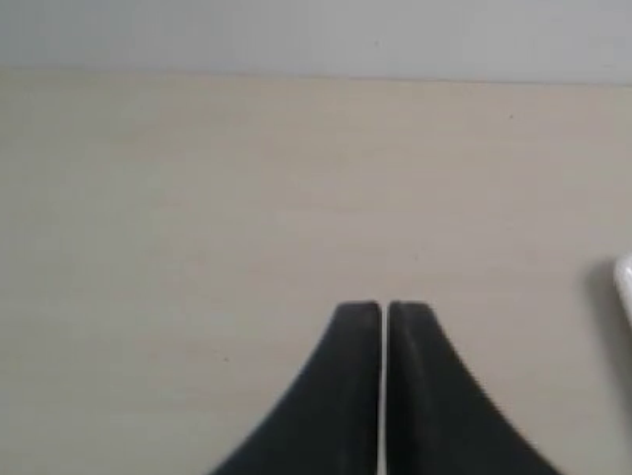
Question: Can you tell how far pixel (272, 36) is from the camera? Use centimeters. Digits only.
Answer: 65.4

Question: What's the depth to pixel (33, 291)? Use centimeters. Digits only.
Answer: 44.7

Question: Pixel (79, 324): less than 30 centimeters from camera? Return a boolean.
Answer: false

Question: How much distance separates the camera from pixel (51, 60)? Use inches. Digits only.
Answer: 27.3

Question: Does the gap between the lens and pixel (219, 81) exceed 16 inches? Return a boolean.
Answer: true

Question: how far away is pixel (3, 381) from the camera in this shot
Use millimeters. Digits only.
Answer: 393

